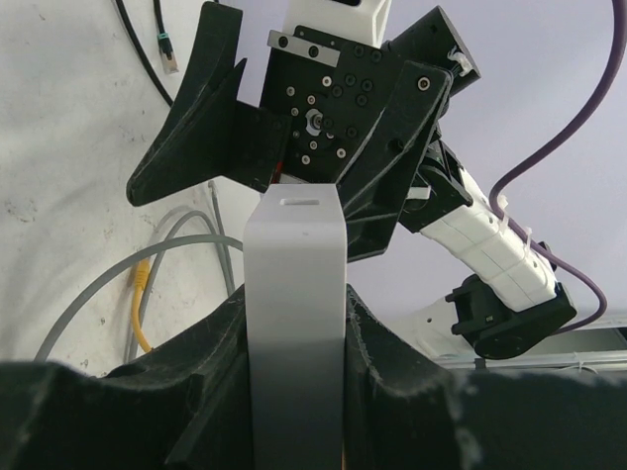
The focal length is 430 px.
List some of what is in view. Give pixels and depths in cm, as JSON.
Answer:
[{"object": "switch", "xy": [294, 295], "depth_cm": 9.3}, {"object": "green-tipped plug", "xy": [165, 42], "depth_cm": 49.1}]

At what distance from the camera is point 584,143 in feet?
2.53

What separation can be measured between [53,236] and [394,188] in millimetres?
249

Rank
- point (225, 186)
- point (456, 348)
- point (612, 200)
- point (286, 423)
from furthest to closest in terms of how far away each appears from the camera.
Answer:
point (612, 200) > point (225, 186) > point (456, 348) > point (286, 423)

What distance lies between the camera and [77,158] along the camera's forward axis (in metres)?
0.35

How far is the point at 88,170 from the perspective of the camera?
357 millimetres

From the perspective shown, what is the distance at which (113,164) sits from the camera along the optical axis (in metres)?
0.39

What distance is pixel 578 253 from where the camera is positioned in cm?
87.4

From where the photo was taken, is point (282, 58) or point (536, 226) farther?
point (536, 226)

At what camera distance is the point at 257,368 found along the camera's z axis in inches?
3.87

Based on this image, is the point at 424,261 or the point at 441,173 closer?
the point at 441,173

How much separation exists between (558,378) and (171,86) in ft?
1.80

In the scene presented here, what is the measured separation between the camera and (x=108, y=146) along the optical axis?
1.264ft

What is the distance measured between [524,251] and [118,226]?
38.3 centimetres

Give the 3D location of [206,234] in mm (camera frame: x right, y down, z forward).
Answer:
(-141, -1, 568)

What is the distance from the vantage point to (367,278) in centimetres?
91.9

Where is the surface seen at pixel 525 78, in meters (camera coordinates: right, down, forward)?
(0.359, -0.265, 0.723)

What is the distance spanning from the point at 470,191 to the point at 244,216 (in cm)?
42.0
